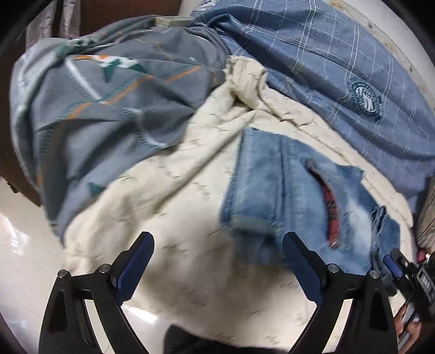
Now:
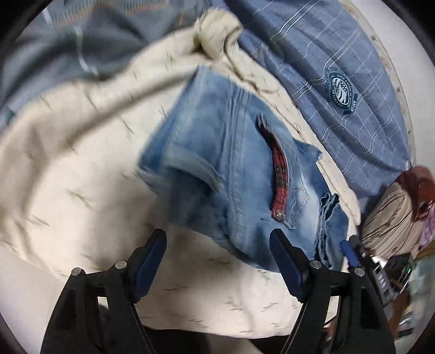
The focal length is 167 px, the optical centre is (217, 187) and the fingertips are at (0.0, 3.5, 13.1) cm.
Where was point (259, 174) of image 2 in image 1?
[316, 212]
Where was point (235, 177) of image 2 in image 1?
[297, 219]
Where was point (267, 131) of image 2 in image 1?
[315, 172]
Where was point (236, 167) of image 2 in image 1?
[296, 211]
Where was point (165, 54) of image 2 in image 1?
[213, 115]
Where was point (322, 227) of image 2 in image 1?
[375, 240]
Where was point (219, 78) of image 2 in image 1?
[264, 136]
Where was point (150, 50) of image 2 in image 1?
[199, 114]
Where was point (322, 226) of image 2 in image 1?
[374, 240]
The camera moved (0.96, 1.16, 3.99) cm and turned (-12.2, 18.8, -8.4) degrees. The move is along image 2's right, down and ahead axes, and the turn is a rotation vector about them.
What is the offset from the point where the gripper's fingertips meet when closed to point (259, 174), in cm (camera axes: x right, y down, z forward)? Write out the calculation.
In image 1: (316, 212)
Lens distortion: too large to triangulate
Estimated depth ≈ 14.4 cm
Right of the camera = (x - centre x) * depth / focal length = (259 - 217) * 14.4 / 167 = 3.6 cm
Down from the camera = (y - centre y) * depth / focal length = (174 - 187) * 14.4 / 167 = -1.1 cm
From the fingertips = (right, down, depth) - fingertips = (3.6, -1.1, 14.4) - (0.0, 3.5, 13.1) = (3.6, -4.6, 1.3) cm
Between the fingers? no
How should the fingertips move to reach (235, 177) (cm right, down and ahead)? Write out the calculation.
In image 1: (297, 219)
Lens distortion: too large to triangulate
Estimated depth ≈ 13.3 cm
Right of the camera = (x - centre x) * depth / focal length = (235 - 217) * 13.3 / 167 = 1.4 cm
Down from the camera = (y - centre y) * depth / focal length = (177 - 187) * 13.3 / 167 = -0.8 cm
From the fingertips = (right, down, depth) - fingertips = (1.4, -0.8, 13.3) - (0.0, 3.5, 13.1) = (1.4, -4.3, 0.2) cm
Between the fingers? no
